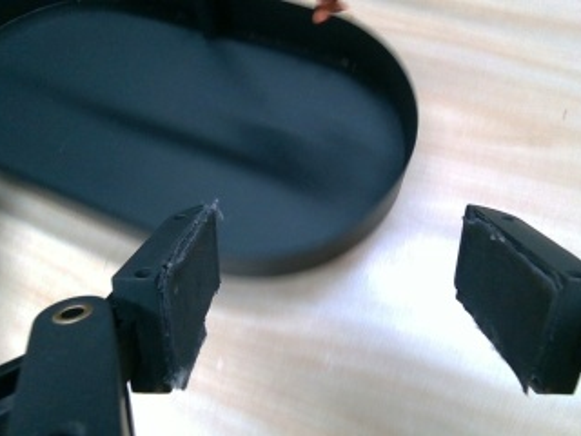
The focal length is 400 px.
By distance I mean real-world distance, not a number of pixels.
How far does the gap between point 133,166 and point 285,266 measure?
107mm

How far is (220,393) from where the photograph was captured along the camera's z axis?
6.35 inches

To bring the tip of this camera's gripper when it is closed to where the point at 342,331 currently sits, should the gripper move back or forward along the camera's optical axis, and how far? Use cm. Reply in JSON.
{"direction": "forward", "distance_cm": 5.7}

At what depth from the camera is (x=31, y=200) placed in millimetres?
214

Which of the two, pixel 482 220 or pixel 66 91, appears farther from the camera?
pixel 66 91

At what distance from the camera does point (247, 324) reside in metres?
0.174

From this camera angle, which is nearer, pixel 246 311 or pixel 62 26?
pixel 246 311

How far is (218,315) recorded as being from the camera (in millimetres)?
176

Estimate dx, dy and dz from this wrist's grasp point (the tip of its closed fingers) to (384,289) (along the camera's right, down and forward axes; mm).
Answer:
(29, 24, 64)

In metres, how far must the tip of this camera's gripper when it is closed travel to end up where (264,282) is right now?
0.077

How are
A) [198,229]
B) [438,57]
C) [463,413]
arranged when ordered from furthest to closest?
[438,57], [463,413], [198,229]

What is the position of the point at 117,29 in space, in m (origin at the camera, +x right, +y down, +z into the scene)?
(-0.116, -0.126, 0.268)

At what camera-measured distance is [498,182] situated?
0.196 meters

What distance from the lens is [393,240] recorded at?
18.6 cm

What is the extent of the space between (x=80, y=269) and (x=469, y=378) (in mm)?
181

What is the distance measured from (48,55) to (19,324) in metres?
0.177

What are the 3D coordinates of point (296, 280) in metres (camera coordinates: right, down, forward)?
(0.003, 0.029, 0.181)

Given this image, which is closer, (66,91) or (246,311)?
(246,311)

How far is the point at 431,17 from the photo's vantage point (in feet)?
0.840

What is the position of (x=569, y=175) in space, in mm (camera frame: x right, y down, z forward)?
(142, -22, 194)

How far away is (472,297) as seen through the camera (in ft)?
0.313

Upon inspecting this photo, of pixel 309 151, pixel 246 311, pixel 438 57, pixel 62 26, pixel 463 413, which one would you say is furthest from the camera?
pixel 62 26

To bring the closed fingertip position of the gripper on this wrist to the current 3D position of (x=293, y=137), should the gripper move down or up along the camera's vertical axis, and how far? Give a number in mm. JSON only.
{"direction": "up", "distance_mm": 53}

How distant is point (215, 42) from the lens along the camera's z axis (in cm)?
25.4

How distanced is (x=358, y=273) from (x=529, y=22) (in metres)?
0.207

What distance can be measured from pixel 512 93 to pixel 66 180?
254mm

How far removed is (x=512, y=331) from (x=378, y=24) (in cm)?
23.3
